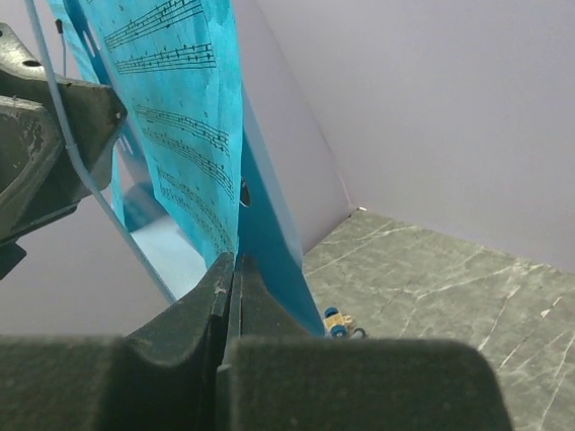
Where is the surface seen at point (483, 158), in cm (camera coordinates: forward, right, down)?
(73.1, 31.4, -9.3)

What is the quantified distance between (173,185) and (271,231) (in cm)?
7.9

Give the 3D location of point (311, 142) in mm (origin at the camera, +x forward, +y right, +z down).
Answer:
(1056, 54, -176)

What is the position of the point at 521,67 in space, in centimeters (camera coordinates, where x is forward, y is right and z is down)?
(59.2, 30.5, -19.5)

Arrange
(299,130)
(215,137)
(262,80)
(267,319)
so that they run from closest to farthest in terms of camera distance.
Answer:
1. (267,319)
2. (215,137)
3. (262,80)
4. (299,130)

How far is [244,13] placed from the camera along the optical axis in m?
0.90

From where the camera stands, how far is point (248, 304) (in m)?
0.10

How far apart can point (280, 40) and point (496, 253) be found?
0.62 meters

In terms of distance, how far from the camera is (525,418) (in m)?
0.58

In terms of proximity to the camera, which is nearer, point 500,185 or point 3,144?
point 3,144

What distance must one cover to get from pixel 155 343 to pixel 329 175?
3.448ft

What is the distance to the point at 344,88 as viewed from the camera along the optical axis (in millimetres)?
899

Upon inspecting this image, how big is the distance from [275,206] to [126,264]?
0.80 metres

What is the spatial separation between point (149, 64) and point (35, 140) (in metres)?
0.06

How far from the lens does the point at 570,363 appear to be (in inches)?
24.00

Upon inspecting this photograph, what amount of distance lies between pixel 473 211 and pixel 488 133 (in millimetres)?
176

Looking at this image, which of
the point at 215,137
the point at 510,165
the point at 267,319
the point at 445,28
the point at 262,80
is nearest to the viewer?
the point at 267,319

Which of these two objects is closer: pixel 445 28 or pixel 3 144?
pixel 3 144

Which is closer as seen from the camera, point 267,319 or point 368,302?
point 267,319

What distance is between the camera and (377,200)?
1.06 m

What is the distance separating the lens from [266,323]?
8.5 centimetres

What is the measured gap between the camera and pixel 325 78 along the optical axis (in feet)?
3.04

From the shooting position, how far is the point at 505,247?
2.644ft
